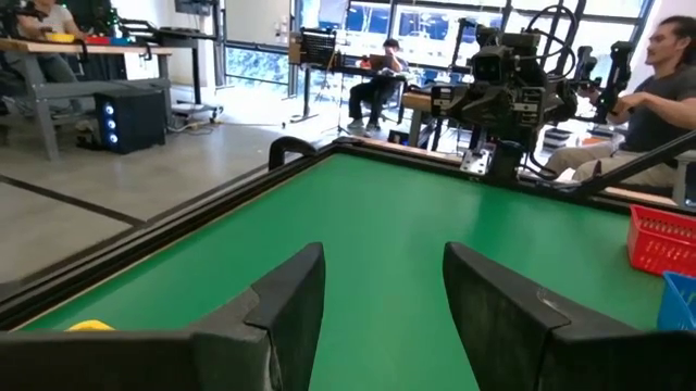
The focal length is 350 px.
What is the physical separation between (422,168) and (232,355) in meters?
0.72

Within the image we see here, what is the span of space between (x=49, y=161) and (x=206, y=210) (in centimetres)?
278.5

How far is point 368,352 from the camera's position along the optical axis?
10.81 inches

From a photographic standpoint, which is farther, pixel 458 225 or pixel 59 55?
pixel 59 55

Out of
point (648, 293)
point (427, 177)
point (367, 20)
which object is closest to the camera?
point (648, 293)

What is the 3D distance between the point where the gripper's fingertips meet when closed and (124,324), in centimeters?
27.3

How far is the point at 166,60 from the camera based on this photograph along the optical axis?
3143mm

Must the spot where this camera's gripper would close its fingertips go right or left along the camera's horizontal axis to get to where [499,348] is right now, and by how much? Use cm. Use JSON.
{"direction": "right", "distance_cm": 2.1}

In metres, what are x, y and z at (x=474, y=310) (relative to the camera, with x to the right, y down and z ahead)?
(0.029, 0.027, 0.084)

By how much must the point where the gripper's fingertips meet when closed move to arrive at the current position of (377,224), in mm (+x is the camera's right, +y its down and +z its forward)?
(27, 17, 389)

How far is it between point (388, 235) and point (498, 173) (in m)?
0.34

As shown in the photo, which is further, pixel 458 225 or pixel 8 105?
pixel 8 105

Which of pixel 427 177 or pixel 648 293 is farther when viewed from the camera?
pixel 427 177

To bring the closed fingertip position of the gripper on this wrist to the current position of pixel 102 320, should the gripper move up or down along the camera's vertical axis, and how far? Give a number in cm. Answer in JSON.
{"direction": "down", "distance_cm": 8.1}

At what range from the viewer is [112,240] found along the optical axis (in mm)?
1665

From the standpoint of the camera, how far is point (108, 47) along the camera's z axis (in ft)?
8.24

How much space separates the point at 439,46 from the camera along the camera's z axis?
3668 millimetres

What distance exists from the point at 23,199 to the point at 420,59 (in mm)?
3464

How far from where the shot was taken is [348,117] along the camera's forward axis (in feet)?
13.02

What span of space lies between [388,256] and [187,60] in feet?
13.60

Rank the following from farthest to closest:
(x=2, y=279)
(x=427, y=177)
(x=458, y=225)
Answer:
(x=2, y=279) → (x=427, y=177) → (x=458, y=225)

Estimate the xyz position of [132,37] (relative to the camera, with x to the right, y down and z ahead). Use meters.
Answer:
(-1.814, -1.333, 2.882)

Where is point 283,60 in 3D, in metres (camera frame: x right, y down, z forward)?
(-0.812, -1.645, 4.175)

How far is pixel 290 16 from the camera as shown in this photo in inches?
153.16

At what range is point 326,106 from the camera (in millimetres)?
4128

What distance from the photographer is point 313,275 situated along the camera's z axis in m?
0.09

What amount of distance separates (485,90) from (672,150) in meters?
0.34
